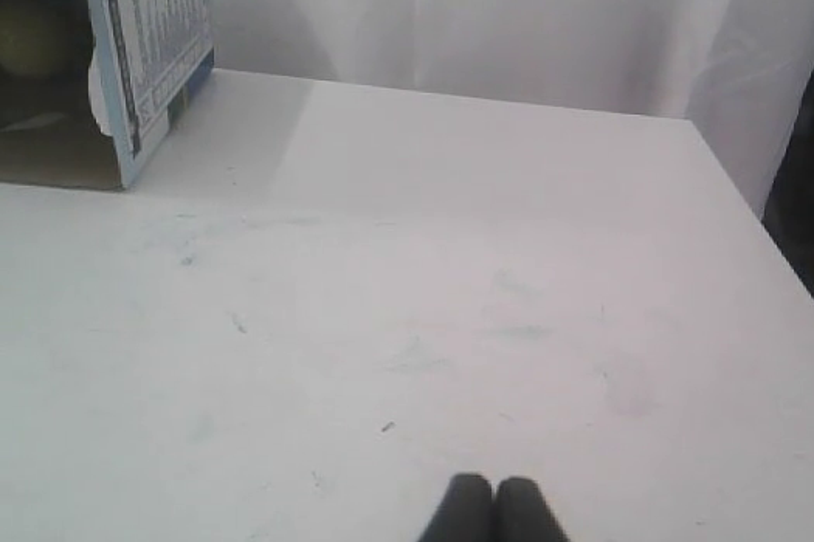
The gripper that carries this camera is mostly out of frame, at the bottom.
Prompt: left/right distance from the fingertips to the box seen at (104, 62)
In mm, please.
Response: left 201

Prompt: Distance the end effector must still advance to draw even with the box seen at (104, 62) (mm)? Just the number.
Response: 330

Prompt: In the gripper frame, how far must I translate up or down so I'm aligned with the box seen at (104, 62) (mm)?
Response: up 59

